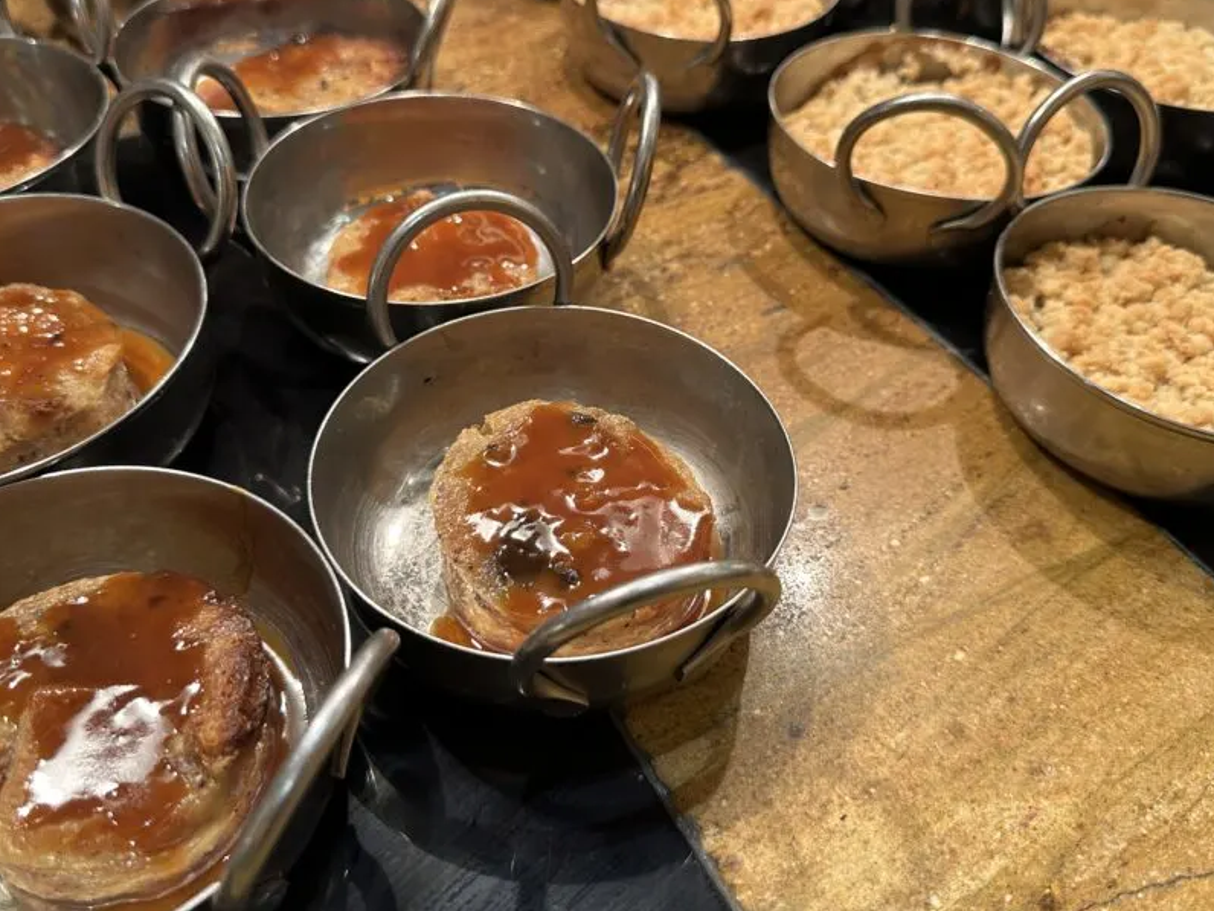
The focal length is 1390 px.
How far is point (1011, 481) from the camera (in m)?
0.424
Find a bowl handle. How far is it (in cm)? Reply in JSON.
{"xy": [292, 786], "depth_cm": 25.5}
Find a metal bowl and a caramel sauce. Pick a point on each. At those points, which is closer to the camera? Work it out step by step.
Metal bowl: at (581, 370), depth: about 41.6 cm
Caramel sauce: at (578, 513), depth: about 35.5 cm
Compare the depths: 35.5 < 41.6
Closer: caramel sauce
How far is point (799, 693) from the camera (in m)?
0.367
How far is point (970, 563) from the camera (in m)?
0.400
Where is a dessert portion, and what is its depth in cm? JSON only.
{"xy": [104, 737], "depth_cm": 30.8}
